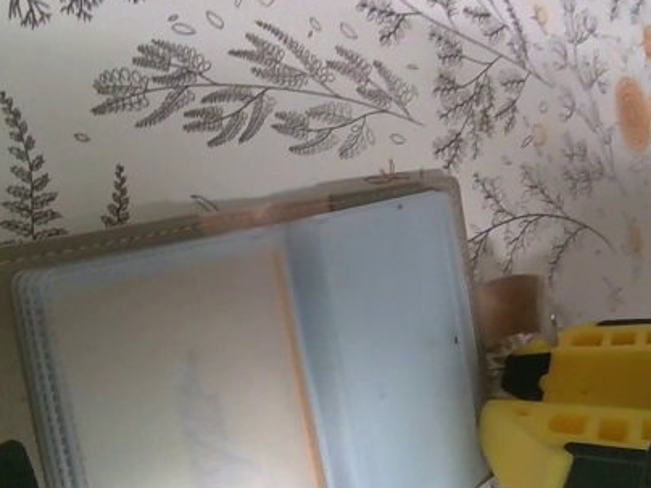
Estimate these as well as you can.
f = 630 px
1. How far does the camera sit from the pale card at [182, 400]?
Approx. 0.138 m.
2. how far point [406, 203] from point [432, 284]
Approx. 0.026 m.
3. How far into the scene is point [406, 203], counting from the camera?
Approx. 0.184 m.
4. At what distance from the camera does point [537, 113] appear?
Approx. 0.260 m.
